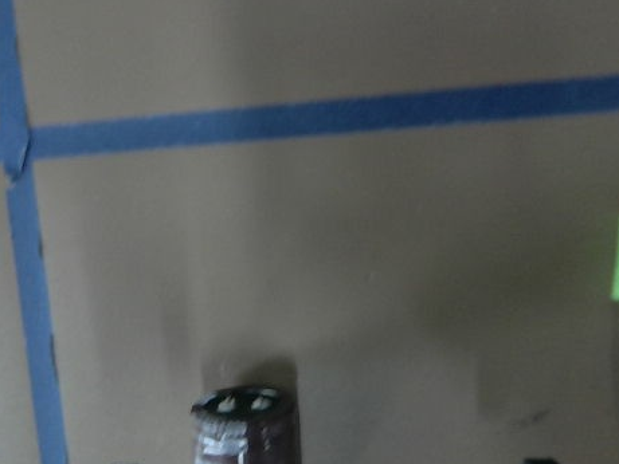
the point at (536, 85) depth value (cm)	18.2
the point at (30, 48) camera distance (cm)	18.7
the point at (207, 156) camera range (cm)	18.8
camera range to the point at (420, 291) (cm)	18.8
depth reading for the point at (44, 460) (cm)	19.7
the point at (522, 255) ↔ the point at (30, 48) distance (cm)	16.1
